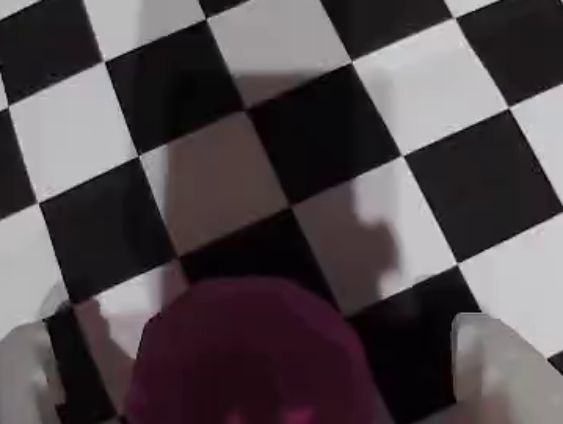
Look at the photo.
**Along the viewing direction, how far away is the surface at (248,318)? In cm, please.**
~11.0 cm

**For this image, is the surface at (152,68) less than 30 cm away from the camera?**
yes

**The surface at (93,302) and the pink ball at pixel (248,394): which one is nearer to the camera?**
the pink ball at pixel (248,394)

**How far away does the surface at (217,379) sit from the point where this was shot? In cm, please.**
~10.7 cm

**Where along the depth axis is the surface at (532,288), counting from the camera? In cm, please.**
~13.4 cm

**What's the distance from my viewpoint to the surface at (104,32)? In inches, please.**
~6.2 in

